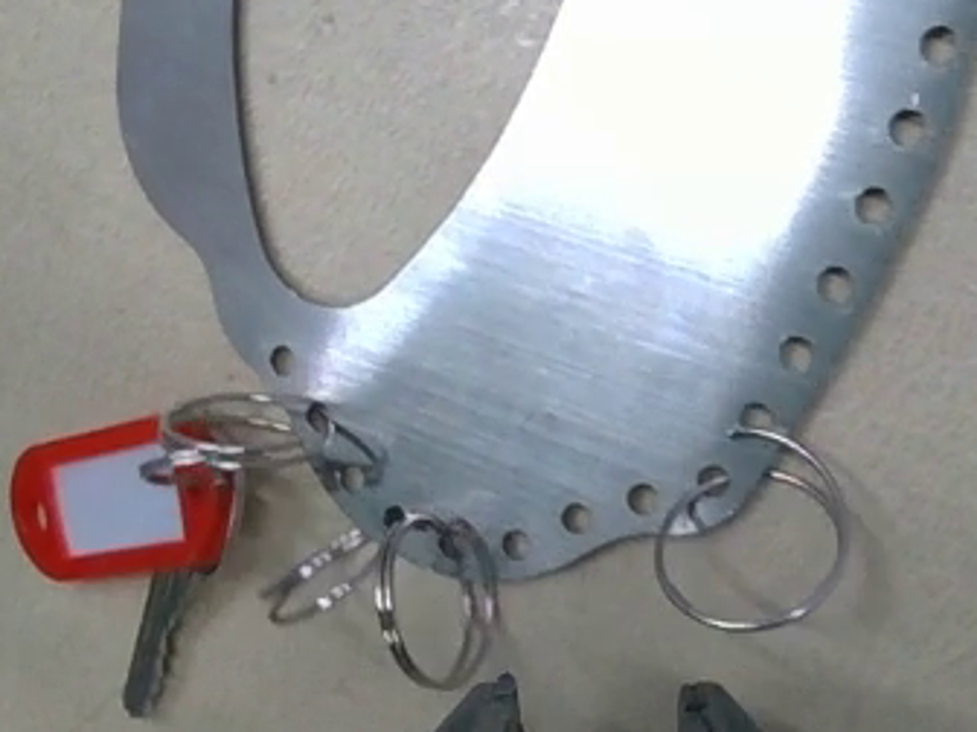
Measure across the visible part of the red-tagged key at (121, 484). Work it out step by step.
Real size ≈ 2.2 cm
Edge pixels: (116, 428), (130, 573)
Size in the image = √((130 - 116)² + (573 - 428)²) = 146 px
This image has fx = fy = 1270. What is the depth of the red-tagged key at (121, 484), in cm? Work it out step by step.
Distance from the camera = focal length × real size / size in the image = 1270 × 2.2 / 146 = 19.1 cm
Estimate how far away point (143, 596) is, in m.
0.196
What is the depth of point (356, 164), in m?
0.173
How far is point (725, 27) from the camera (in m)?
0.152
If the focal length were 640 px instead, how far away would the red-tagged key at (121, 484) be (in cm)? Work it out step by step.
Distance from the camera = focal length × real size / size in the image = 640 × 2.2 / 146 = 9.6 cm
